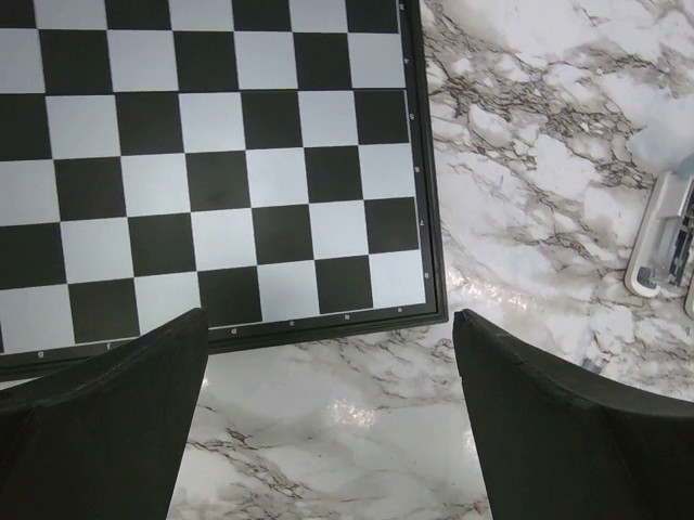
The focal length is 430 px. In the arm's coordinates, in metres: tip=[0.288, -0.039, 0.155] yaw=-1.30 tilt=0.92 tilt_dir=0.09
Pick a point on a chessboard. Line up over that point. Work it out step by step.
Chessboard: at (218, 156)
Where the gripper would land: (296, 300)
Gap right in the picture ≈ -0.047 m
Gap up in the picture ≈ 0.087 m
Picture right, in the arm's axes = (cos(yaw), sin(yaw)) = (cos(-1.30), sin(-1.30)) = (0.267, -0.964)
Picture up, in the arm's axes = (-sin(yaw), cos(yaw)) = (0.964, 0.267)
Move = gap right × picture right + gap up × picture up = -0.047 × (0.267, -0.964) + 0.087 × (0.964, 0.267) = (0.071, 0.069) m
Goal = tip + move = (0.288, -0.039) + (0.071, 0.069) = (0.359, 0.030) m
Distance to move = √(0.071² + 0.069²) = 0.099 m
Lined up already (within 0.02 m)? 0.099 ≥ 0.02, so no
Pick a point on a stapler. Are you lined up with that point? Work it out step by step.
Stapler: at (664, 241)
Where the gripper would land: (296, 300)
Gap right in the picture ≈ 0.283 m
Gap up in the picture ≈ 0.041 m
Picture right, in the arm's axes = (cos(yaw), sin(yaw)) = (cos(-1.30), sin(-1.30)) = (0.267, -0.964)
Picture up, in the arm's axes = (-sin(yaw), cos(yaw)) = (0.964, 0.267)
Move = gap right × picture right + gap up × picture up = 0.283 × (0.267, -0.964) + 0.041 × (0.964, 0.267) = (0.115, -0.262) m
Goal = tip + move = (0.288, -0.039) + (0.115, -0.262) = (0.403, -0.301) m
Distance to move = √(0.115² + (-0.262)²) = 0.286 m
Lined up (within 0.02 m)? 0.286 ≥ 0.02, so no
